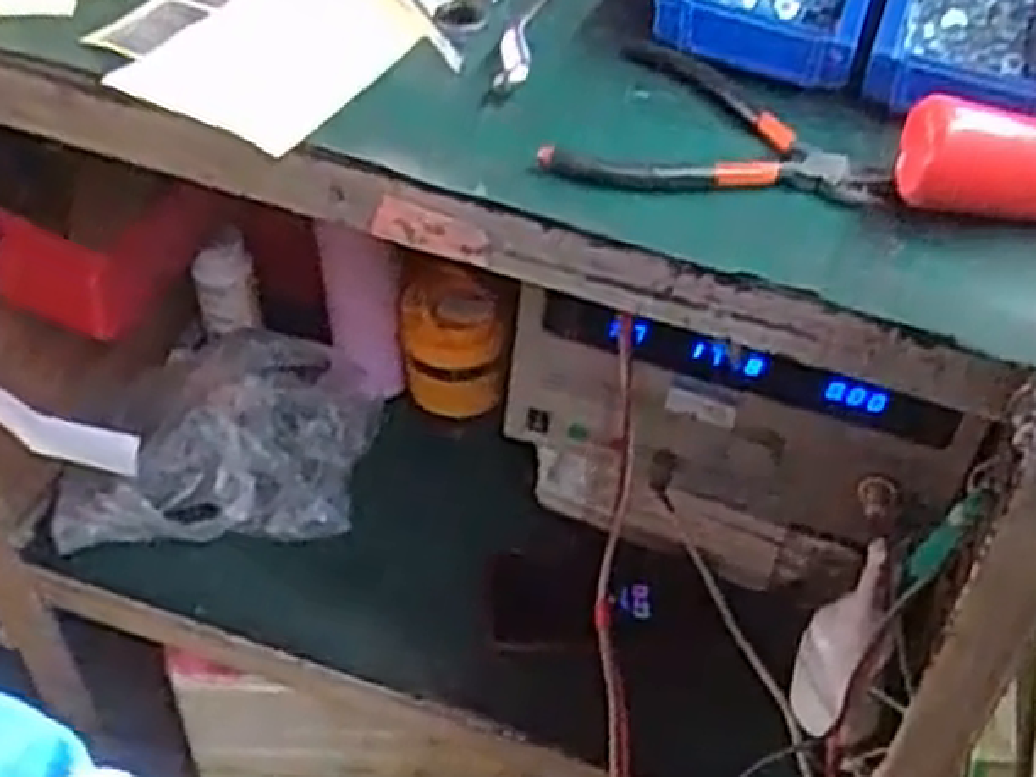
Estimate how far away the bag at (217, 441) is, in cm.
93.3
